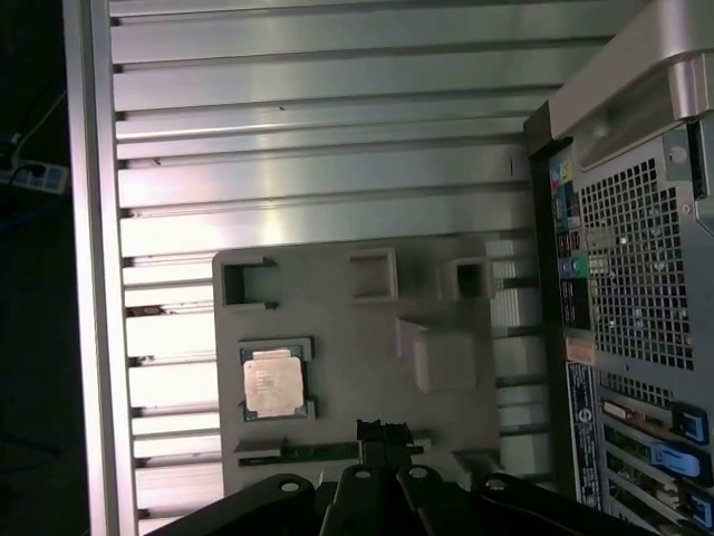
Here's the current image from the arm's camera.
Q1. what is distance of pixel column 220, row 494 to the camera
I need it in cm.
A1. 34.6 centimetres.

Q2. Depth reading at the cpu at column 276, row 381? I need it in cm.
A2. 33.0 centimetres.

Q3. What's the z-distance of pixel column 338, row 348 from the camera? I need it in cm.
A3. 34.7 centimetres.

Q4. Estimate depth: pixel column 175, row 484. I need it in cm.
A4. 34.6 centimetres.

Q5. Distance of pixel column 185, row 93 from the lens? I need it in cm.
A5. 35.8 centimetres.

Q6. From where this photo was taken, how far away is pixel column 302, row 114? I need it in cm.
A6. 36.1 centimetres.

